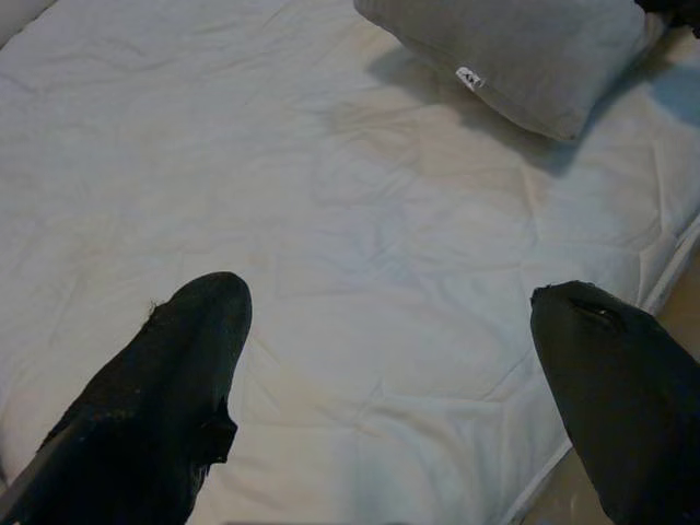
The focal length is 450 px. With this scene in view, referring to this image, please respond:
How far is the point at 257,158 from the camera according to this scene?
501 mm

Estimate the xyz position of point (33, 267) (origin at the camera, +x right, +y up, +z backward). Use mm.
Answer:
(-357, -3, -493)

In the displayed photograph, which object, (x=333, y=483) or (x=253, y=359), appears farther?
(x=253, y=359)

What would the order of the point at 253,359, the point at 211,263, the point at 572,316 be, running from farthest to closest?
the point at 211,263
the point at 253,359
the point at 572,316

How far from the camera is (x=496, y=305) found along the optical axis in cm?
34.9

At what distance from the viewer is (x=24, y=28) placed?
2.786 ft

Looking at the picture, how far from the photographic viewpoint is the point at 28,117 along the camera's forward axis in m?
0.674

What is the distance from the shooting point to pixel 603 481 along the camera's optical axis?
7.5cm

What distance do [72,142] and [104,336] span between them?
0.337 meters

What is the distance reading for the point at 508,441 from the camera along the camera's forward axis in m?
0.313

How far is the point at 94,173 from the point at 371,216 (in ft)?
1.236

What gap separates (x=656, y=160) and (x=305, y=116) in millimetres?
355

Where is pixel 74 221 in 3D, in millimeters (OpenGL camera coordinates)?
(-327, 50, -518)

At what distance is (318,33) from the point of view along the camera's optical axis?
60.7cm

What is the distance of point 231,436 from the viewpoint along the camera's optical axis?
7.9 centimetres

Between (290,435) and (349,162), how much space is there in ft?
0.886

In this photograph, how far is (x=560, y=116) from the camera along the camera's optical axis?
0.349 metres

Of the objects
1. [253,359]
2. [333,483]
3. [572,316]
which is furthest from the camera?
[253,359]

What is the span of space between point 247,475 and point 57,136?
566 mm

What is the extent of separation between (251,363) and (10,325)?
282mm

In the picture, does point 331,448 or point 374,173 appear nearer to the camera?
point 331,448

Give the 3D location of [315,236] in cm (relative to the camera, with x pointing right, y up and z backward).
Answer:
(-3.8, 2.6, -42.2)

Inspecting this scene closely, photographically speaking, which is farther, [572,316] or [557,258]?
[557,258]
